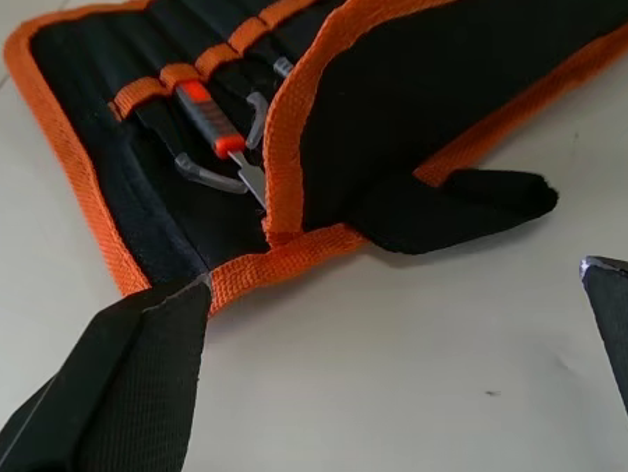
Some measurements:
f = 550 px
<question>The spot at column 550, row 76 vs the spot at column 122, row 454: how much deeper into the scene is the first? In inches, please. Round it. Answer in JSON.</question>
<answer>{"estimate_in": 4}</answer>
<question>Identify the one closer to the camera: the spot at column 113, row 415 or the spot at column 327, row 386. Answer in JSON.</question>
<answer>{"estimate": "spot at column 113, row 415"}</answer>
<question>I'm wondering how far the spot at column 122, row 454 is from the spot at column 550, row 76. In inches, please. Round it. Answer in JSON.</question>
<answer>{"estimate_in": 6}</answer>
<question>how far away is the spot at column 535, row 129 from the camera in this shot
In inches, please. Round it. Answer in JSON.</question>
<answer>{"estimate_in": 6}</answer>
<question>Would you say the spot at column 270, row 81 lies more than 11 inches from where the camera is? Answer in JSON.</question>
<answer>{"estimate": false}</answer>
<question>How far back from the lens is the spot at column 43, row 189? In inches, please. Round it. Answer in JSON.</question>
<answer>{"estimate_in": 8}</answer>
